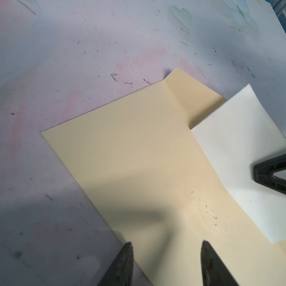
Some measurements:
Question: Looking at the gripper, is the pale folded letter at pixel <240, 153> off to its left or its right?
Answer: right

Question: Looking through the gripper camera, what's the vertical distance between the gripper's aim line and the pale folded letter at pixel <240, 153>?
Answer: up by 0.025 m

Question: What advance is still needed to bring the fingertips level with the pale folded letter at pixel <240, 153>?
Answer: ~0.069 m

